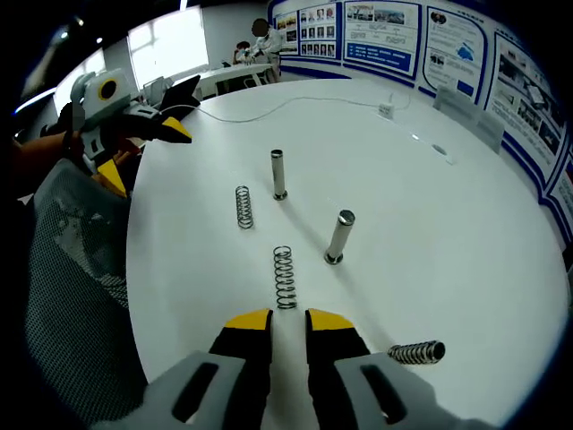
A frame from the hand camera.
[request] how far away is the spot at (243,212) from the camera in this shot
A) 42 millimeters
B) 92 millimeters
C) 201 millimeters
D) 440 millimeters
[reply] C
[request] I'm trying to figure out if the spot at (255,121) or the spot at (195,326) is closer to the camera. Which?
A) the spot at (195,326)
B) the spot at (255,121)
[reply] A
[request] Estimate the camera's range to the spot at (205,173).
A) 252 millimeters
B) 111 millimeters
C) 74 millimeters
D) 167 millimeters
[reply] A
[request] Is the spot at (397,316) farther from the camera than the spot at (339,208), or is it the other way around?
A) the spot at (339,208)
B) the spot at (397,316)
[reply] A
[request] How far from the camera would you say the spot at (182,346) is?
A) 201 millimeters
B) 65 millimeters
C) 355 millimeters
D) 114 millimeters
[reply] D
